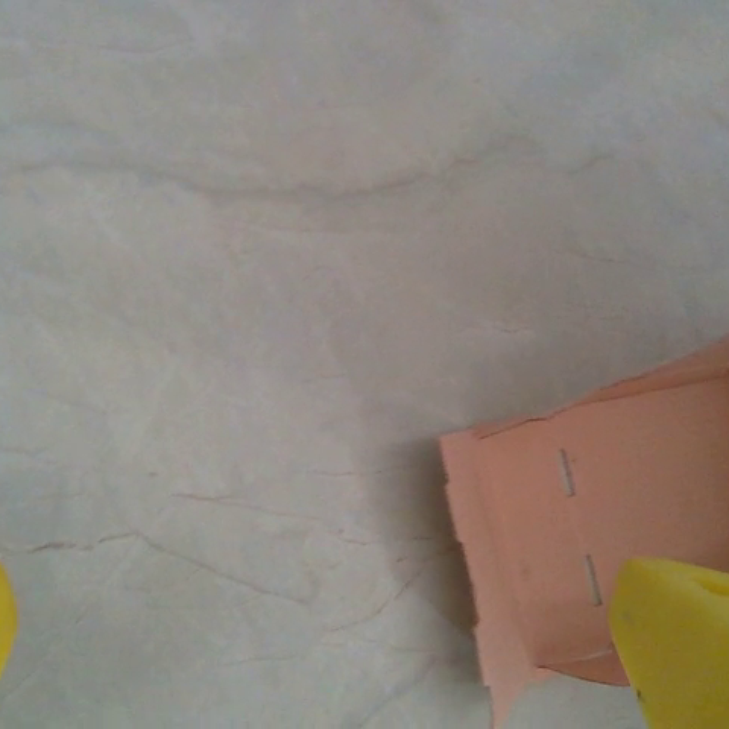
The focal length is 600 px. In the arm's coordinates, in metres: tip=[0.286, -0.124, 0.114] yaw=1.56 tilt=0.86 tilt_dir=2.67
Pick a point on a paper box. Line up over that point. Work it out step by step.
Paper box: at (673, 463)
Spot straight below the gripper: (159, 570)
Offset right in the image ≈ 0.239 m
Offset up in the image ≈ 0.044 m
Image right, in the arm's axes = (cos(yaw), sin(yaw)) = (cos(1.56), sin(1.56)) = (0.011, 1.000)
Image up, in the arm's axes = (-sin(yaw), cos(yaw)) = (-1.000, 0.011)
Move = offset right × image right + offset up × image up = 0.239 × (0.011, 1.000) + 0.044 × (-1.000, 0.011) = (-0.041, 0.239) m
Target = tip + move = (0.286, -0.124) + (-0.041, 0.239) = (0.245, 0.115) m
Distance to move = √((-0.041)² + 0.239²) = 0.242 m
Lined up before the move (within 0.02 m)? 0.242 ≥ 0.02, so no
